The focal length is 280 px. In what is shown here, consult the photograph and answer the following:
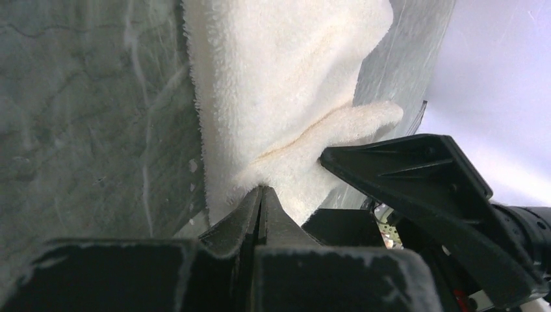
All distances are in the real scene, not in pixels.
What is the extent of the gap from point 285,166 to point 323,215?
0.097 m

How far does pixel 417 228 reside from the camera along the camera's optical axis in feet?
0.691

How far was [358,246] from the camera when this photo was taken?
0.221 m

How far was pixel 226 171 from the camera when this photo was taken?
4.99 inches

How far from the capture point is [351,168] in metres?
0.174

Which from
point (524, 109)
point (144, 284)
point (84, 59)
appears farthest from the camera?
point (524, 109)

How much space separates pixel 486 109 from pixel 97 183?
33.84 inches

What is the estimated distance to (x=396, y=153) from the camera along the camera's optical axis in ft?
0.618

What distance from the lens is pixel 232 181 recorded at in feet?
0.431

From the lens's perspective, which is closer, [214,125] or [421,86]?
[214,125]

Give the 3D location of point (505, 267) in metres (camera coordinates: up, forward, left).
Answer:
(-0.051, 0.128, -0.107)

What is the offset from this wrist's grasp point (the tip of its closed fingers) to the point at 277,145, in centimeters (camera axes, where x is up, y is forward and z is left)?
(2.4, 0.3, -0.8)

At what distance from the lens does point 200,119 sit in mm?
115

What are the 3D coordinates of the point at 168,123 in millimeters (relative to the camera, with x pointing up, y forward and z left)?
(13, 104, 40)

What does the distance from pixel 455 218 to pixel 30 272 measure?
0.171 metres

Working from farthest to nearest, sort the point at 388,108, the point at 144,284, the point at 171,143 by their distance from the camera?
1. the point at 388,108
2. the point at 171,143
3. the point at 144,284

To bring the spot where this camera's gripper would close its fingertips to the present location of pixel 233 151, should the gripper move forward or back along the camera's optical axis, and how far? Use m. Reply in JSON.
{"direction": "back", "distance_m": 0.028}

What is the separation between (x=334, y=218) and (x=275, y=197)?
126mm

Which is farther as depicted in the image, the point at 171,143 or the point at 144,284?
the point at 171,143

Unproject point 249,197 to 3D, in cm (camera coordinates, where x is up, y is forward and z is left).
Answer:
(-1.7, 12.2, 1.1)

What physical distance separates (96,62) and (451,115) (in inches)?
34.32

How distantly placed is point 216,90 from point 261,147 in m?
0.042

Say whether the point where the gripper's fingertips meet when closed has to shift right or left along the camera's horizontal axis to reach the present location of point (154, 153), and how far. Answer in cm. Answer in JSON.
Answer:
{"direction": "left", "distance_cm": 3.8}

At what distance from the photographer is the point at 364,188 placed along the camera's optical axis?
169mm

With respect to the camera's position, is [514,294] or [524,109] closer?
[514,294]

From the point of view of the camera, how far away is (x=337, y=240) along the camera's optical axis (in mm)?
221

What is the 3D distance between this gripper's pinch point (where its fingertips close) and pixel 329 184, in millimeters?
72
